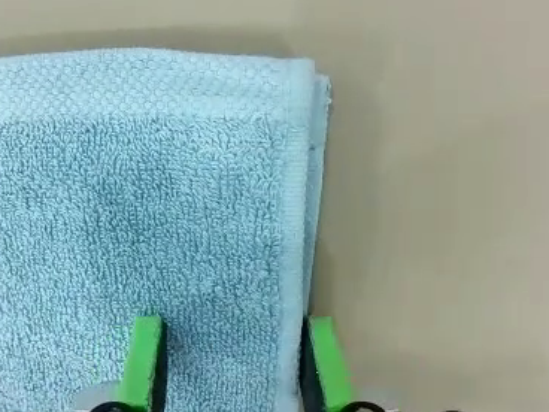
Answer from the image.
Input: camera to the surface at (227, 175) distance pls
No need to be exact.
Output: 13 cm
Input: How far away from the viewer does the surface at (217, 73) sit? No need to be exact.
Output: 13 cm
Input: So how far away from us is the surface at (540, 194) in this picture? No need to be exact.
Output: 14 cm
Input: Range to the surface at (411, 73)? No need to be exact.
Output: 13 cm
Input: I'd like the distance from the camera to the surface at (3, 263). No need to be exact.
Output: 15 cm
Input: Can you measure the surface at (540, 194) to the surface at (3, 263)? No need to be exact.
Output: 16 cm
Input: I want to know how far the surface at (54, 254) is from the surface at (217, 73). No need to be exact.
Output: 7 cm
